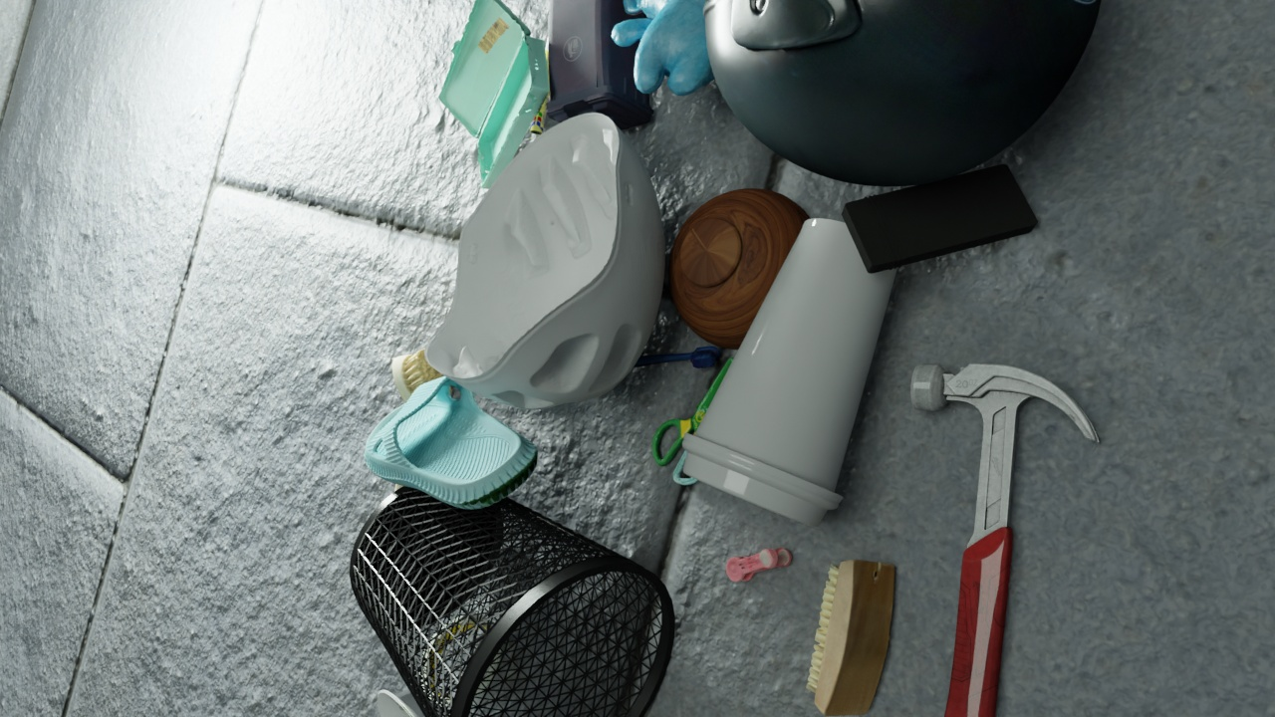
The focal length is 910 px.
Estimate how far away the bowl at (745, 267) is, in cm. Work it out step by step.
Edges: (775, 192), (698, 336)
Real span across the view ≈ 14.3 cm
Span in pixels = √((775 - 698)² + (336 - 192)²) = 163 px
Depth = focal length × real span / span in pixels = 910 × 14.3 / 163 = 79.8 cm
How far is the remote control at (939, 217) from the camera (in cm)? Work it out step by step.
Edges: (852, 240), (1025, 195)
Real span across the view ≈ 13.3 cm
Span in pixels = √((1025 - 852)² + (240 - 195)²) = 179 px
Depth = focal length × real span / span in pixels = 910 × 13.3 / 179 = 67.6 cm
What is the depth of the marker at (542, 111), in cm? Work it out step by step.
Edges: (548, 46), (533, 134)
Real span across the view ≈ 10.0 cm
Span in pixels = √((548 - 533)² + (134 - 46)²) = 89 px
Depth = focal length × real span / span in pixels = 910 × 10.0 / 89 = 102.2 cm
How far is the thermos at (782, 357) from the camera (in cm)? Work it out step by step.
Edges: (842, 221), (698, 481)
Real span across the view ≈ 23.4 cm
Span in pixels = √((842 - 698)² + (481 - 221)²) = 297 px
Depth = focal length × real span / span in pixels = 910 × 23.4 / 297 = 71.7 cm
